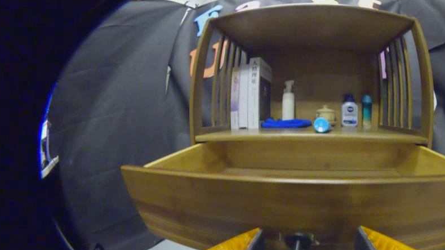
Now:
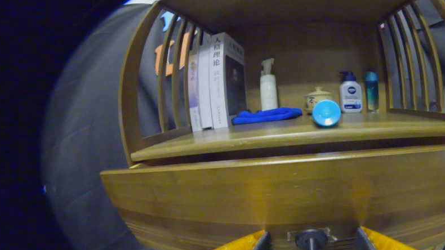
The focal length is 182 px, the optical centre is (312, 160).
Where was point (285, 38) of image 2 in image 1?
[304, 61]
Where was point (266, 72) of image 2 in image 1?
[288, 90]
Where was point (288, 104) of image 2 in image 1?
[301, 116]
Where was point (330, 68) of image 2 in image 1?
[337, 90]
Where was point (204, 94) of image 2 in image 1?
[243, 103]
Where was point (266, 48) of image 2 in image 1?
[289, 70]
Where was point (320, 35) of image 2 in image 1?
[333, 61]
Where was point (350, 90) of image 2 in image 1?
[349, 109]
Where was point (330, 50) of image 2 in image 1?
[340, 75]
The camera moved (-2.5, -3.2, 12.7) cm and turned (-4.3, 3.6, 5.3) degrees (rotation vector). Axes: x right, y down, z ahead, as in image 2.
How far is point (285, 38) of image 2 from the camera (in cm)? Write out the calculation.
Match in image 1: (304, 61)
Lens distortion: too large to triangulate
Depth ≈ 44.7 cm
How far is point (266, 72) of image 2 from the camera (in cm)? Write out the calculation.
Match in image 1: (288, 90)
Lens distortion: too large to triangulate
Depth ≈ 46.2 cm
